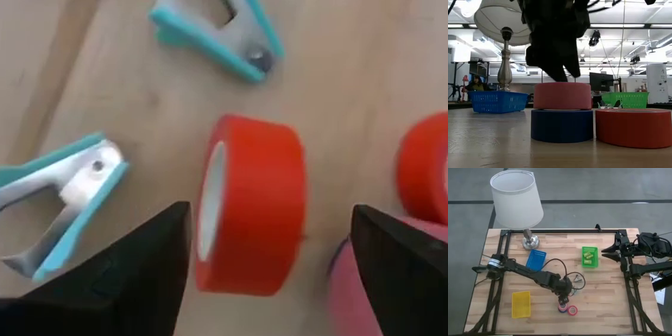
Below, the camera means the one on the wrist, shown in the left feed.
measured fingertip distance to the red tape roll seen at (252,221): 0.7cm
